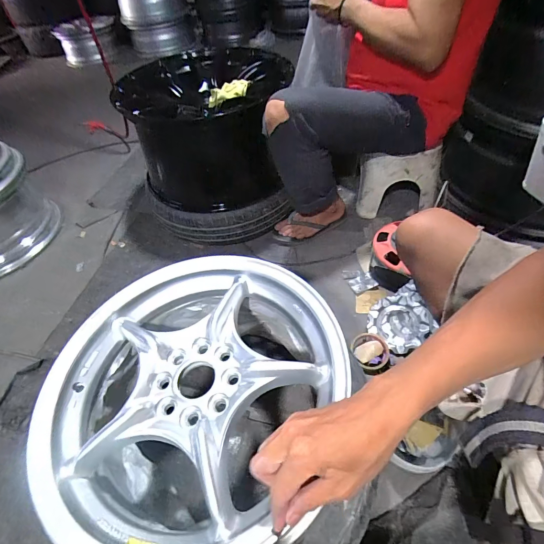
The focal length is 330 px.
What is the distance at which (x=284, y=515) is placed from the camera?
30.2cm

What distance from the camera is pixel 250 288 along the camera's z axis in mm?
556

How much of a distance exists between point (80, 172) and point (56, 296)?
559mm

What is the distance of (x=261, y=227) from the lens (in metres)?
1.018

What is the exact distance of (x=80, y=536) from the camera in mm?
333

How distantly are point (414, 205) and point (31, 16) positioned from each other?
2268 mm

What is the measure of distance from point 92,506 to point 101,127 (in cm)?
161.1

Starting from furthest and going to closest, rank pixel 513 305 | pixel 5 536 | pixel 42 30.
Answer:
1. pixel 42 30
2. pixel 5 536
3. pixel 513 305

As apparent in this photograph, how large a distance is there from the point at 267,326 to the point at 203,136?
1.628 ft

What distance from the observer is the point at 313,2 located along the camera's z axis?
795 mm

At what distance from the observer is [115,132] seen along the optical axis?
1560 millimetres

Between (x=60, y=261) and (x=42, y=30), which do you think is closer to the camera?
(x=60, y=261)

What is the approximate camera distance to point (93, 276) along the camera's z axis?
3.272 feet

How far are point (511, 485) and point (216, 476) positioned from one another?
321 millimetres

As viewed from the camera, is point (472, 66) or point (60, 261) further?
point (60, 261)

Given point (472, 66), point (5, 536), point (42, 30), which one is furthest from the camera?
point (42, 30)

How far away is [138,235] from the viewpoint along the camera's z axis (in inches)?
42.53

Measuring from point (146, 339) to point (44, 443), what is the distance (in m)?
0.165

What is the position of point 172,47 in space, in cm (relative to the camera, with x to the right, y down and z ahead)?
(-53.5, -121.2, 177.2)

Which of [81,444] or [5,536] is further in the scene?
[5,536]

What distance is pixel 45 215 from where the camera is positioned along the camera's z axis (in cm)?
116.1

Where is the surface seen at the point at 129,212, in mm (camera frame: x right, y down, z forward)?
(-493, -206, 1137)

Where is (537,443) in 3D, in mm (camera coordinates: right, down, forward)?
(271, 175, 335)
